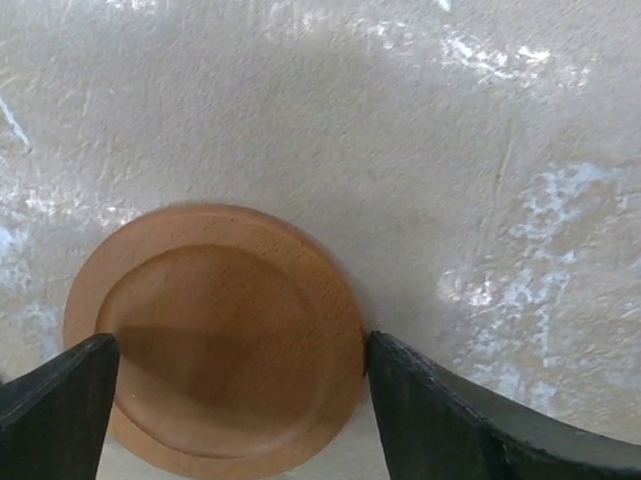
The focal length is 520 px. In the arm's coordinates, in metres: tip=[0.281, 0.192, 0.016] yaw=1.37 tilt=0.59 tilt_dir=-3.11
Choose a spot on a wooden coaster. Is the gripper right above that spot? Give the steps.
Wooden coaster: at (233, 318)
Where the gripper would land: (241, 343)
Offset right in the image ≈ -0.003 m
Offset up in the image ≈ 0.008 m
Image right, in the arm's axes = (cos(yaw), sin(yaw)) = (cos(1.37), sin(1.37)) = (0.199, 0.980)
Image up, in the arm's axes = (-sin(yaw), cos(yaw)) = (-0.980, 0.199)
Move = offset right * image right + offset up * image up = -0.003 * (0.199, 0.980) + 0.008 * (-0.980, 0.199) = (-0.008, -0.001) m
Goal = tip + move = (0.281, 0.192) + (-0.008, -0.001) = (0.273, 0.191) m
Distance to move = sqrt((-0.008)^2 + (-0.001)^2) = 0.008 m
Lined up (within 0.02 m)? 0.008 < 0.02, so yes
